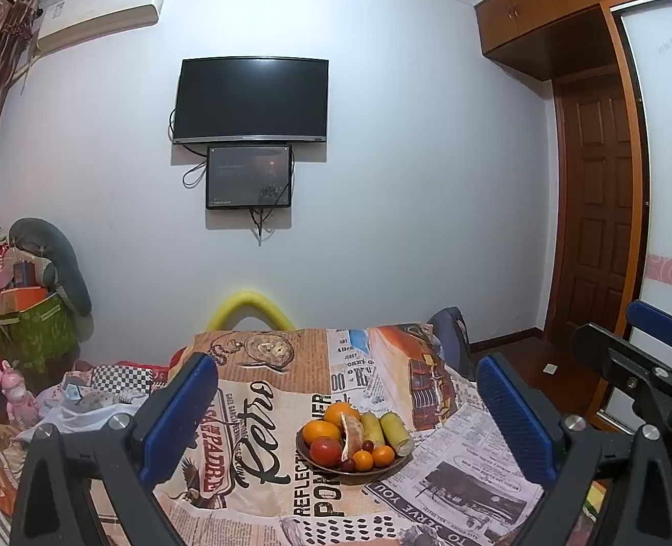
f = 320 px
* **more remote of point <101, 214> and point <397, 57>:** point <397, 57>
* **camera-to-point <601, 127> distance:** 1.34m
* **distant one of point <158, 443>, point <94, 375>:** point <94, 375>
